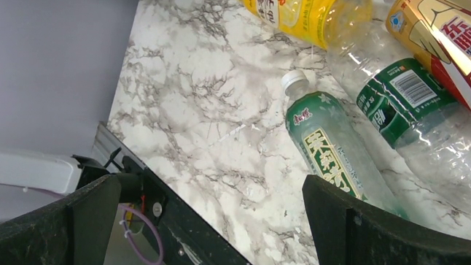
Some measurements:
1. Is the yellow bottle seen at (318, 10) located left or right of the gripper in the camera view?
right
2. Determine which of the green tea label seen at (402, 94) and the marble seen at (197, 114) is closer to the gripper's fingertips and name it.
green tea label
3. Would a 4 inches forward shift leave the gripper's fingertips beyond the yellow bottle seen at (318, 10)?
No.
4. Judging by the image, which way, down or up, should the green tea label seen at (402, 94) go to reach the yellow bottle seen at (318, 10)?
up
